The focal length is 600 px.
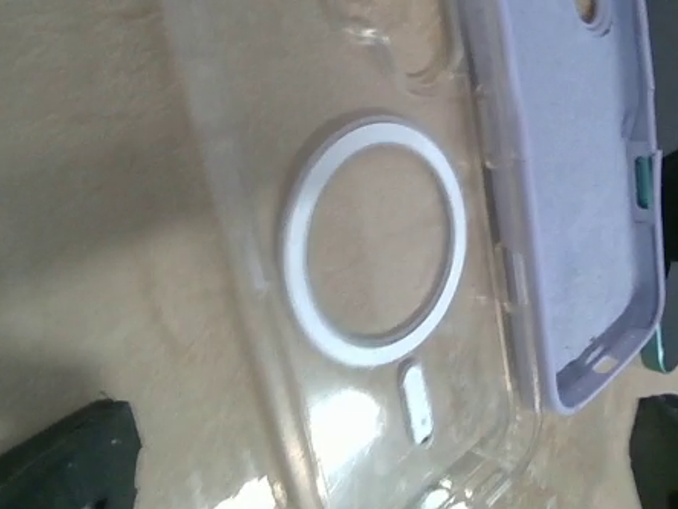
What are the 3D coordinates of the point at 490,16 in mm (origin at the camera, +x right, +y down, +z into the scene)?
(38, -59, 143)

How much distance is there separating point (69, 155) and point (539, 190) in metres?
0.123

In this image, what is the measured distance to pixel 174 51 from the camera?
0.100 metres

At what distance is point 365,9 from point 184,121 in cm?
4.9

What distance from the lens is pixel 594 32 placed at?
0.575 ft

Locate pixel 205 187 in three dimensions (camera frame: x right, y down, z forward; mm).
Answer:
(-23, -12, 106)

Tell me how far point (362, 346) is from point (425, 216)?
34 millimetres

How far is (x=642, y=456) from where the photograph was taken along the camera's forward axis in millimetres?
86

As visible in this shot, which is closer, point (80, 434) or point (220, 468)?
point (80, 434)

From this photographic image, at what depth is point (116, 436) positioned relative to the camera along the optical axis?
8.9cm

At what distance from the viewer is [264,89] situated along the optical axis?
0.366 ft

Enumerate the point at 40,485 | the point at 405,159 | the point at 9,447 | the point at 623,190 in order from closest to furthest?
the point at 40,485, the point at 9,447, the point at 405,159, the point at 623,190

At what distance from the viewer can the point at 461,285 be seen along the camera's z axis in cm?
15.3

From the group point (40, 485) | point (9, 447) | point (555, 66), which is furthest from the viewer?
point (555, 66)

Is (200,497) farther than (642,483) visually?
Yes

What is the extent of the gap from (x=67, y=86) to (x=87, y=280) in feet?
0.098

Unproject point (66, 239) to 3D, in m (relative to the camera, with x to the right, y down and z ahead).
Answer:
(-0.041, -0.002, 0.093)

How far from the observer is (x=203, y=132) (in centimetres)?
10.5

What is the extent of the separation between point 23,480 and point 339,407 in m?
0.072

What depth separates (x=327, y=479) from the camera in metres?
0.132

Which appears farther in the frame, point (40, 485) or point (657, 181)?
point (657, 181)

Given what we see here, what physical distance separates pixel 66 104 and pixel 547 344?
0.138m

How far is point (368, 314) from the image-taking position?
0.134 meters
